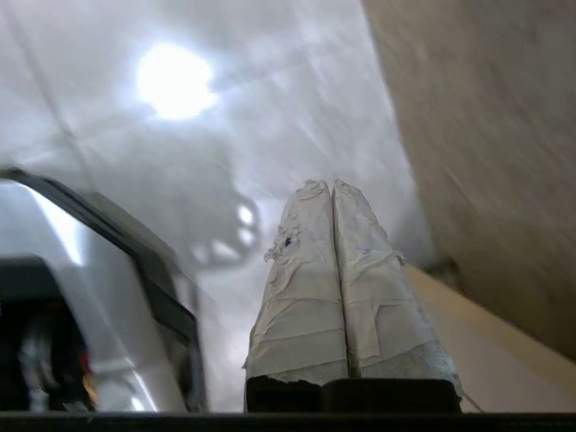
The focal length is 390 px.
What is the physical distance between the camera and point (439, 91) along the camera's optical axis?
545 millimetres

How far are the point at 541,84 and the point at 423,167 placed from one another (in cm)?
28.6

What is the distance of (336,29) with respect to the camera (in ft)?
2.107

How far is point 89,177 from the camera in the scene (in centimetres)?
60.4

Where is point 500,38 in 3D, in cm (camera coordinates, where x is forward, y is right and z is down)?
(41.1, 23.3, -19.4)

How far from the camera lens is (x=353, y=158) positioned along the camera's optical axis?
686mm

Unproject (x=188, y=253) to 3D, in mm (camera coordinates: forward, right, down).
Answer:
(684, -174, 66)

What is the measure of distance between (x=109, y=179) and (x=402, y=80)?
1.624ft

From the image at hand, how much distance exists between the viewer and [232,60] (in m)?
0.607

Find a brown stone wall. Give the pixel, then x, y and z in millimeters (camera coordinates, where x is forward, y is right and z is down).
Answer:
(541, 180), at (433, 292, -41)

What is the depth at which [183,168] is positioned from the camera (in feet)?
2.044

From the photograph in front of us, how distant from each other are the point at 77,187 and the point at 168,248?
0.172 metres

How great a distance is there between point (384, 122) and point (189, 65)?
13.60 inches

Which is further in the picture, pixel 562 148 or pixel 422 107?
pixel 422 107

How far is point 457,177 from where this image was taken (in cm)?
58.6

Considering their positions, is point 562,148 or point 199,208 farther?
point 199,208

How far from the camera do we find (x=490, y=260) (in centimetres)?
59.2

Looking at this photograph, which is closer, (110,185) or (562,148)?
(562,148)
